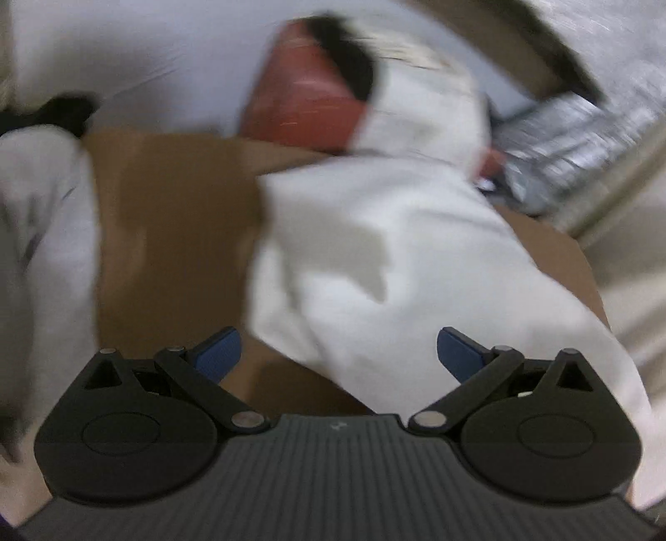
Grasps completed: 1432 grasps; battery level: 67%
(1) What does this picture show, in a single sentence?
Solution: A dark two-fingered gripper with blue pads faces a blurry scene of white fabric on a brown surface, with a red, black and white item and some crinkly silver material behind it.
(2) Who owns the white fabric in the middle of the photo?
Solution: Can't tell from the photo.
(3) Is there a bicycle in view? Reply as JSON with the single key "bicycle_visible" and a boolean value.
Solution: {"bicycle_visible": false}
(4) Relative to the camera, is the point at x=167, y=229 farther off than pixel x=390, y=122?
Solution: No
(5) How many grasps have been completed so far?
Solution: So far, 1432 grasps have been completed.
